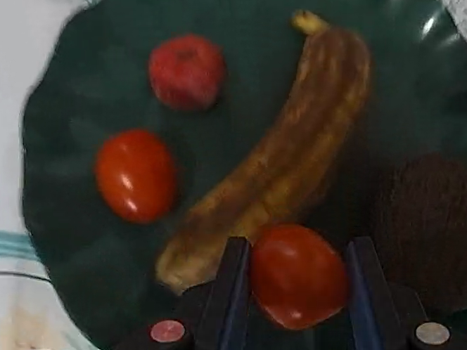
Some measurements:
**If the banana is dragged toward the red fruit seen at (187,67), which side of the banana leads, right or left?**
left

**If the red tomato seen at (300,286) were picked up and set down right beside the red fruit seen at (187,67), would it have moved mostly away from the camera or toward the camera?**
away from the camera

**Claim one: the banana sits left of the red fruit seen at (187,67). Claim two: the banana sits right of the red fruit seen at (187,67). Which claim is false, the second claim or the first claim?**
the first claim

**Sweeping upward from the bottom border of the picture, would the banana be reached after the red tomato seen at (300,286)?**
yes

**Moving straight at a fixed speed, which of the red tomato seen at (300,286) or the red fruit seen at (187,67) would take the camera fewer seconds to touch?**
the red tomato

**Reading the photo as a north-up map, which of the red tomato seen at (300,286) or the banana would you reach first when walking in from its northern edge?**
the banana

